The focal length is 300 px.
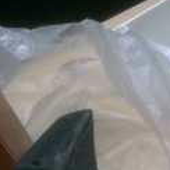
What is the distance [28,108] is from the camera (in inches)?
13.04

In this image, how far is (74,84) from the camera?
0.303 meters

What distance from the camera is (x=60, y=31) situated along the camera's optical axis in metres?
0.301

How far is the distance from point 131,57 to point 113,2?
1183 millimetres

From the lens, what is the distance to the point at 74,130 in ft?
0.295

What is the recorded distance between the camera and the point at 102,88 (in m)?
0.314

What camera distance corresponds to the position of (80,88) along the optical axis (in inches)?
12.19

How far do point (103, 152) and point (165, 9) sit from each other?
20.8 centimetres

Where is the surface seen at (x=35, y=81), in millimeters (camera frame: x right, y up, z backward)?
(-47, 3, -330)

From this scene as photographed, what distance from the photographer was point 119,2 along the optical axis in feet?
4.464

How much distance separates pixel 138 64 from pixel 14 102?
17.2cm

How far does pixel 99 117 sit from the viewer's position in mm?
361

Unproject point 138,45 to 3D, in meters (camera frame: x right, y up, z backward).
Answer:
(0.040, 0.030, -0.225)

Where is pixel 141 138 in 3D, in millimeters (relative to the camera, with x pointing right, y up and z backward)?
(61, -58, -322)

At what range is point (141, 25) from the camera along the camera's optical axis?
15.16 inches
